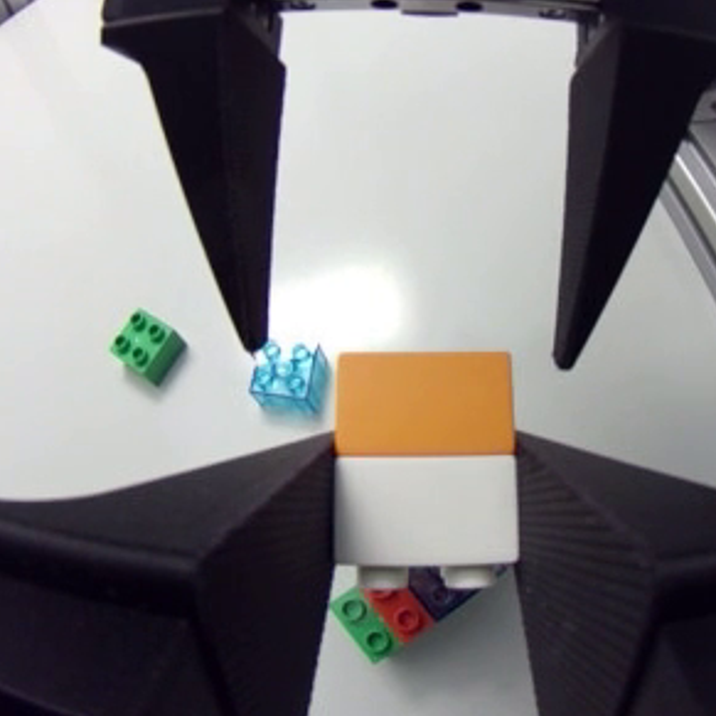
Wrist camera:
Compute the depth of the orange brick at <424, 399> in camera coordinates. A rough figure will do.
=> 10 centimeters.
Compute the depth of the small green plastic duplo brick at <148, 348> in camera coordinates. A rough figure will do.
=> 28 centimeters.
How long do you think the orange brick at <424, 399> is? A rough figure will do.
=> 3 centimeters.
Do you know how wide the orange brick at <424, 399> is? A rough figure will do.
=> 2 centimeters.
